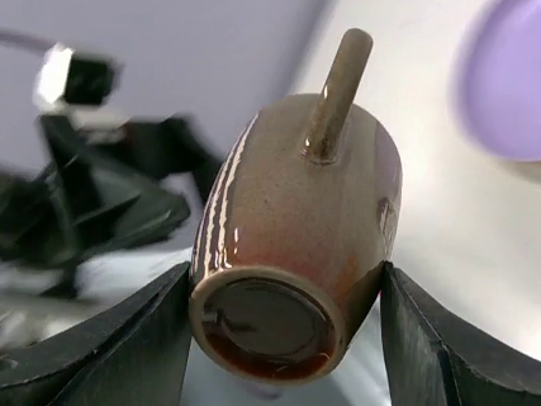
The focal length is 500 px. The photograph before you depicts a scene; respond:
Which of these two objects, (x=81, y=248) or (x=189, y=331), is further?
(x=81, y=248)

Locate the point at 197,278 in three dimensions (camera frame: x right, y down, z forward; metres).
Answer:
(-0.018, 0.019, 0.126)

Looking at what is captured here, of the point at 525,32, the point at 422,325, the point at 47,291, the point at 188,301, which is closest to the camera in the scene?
the point at 422,325

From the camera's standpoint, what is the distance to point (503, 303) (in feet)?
1.370

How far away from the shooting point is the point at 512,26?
0.463 m

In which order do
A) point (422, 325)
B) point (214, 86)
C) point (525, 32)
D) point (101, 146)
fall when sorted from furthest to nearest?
point (214, 86) > point (525, 32) > point (101, 146) > point (422, 325)

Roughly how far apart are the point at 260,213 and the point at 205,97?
2.434 feet

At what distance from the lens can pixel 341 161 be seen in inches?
5.57

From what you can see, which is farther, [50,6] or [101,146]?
[50,6]

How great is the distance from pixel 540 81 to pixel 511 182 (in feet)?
0.298

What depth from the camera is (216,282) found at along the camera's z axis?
11.9cm

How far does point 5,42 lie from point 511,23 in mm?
643

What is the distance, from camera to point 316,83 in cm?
78.3

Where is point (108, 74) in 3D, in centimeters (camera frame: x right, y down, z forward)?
(-12.5, -9.9, 39.6)

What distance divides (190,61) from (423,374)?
0.777 meters

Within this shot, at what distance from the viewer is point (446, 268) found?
0.481 metres

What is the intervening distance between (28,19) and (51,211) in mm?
429

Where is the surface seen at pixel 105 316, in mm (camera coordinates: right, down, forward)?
(-33, 23, 103)

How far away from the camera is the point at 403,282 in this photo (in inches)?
4.86

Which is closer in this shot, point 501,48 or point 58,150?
point 58,150

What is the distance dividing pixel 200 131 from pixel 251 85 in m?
0.116

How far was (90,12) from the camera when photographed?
729 mm

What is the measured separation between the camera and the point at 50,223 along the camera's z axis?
1.328 feet
